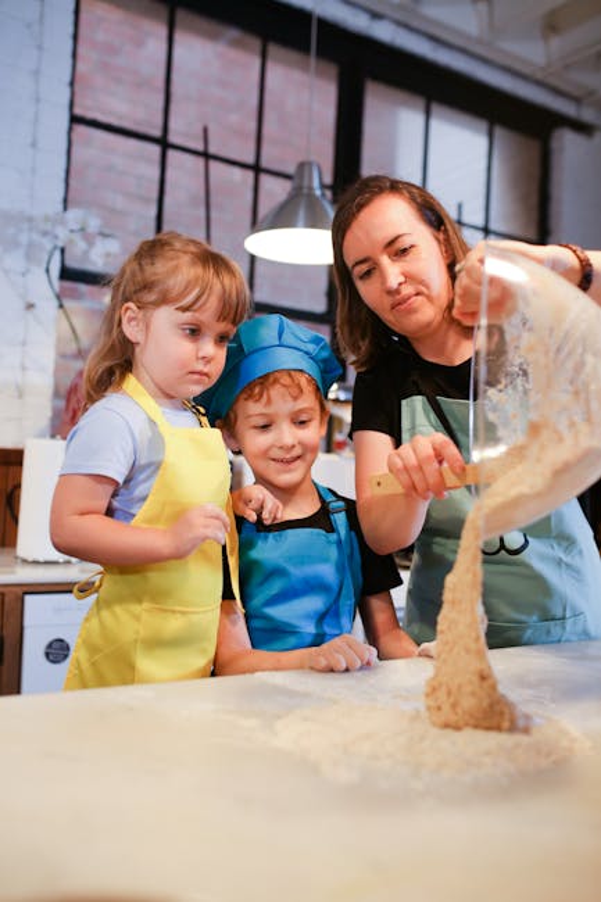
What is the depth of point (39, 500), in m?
2.270
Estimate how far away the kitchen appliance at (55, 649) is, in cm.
217.8
